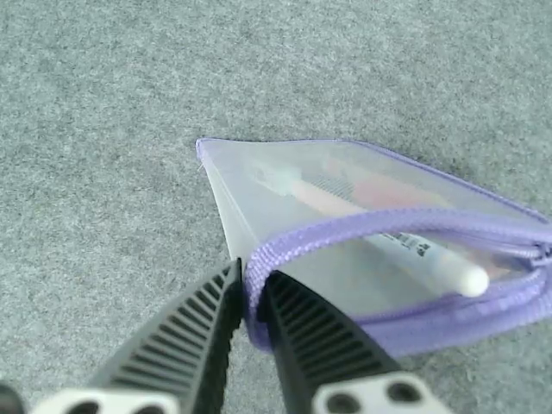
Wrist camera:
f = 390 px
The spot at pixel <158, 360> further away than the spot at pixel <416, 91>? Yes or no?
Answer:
no
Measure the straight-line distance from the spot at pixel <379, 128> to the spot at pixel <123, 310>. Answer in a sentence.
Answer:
The distance of the spot at pixel <379, 128> from the spot at pixel <123, 310> is about 0.245 m.
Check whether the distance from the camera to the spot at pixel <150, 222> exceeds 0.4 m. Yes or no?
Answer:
no
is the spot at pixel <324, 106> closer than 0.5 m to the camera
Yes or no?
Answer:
yes
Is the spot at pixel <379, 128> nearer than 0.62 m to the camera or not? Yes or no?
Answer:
yes
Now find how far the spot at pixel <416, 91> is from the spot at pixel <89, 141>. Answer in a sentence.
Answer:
distance from the spot at pixel <89, 141> to the spot at pixel <416, 91> is roughly 0.269 m
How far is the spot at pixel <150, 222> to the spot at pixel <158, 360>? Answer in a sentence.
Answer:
The 3D distance between the spot at pixel <150, 222> and the spot at pixel <158, 360> comes to 0.221 m.
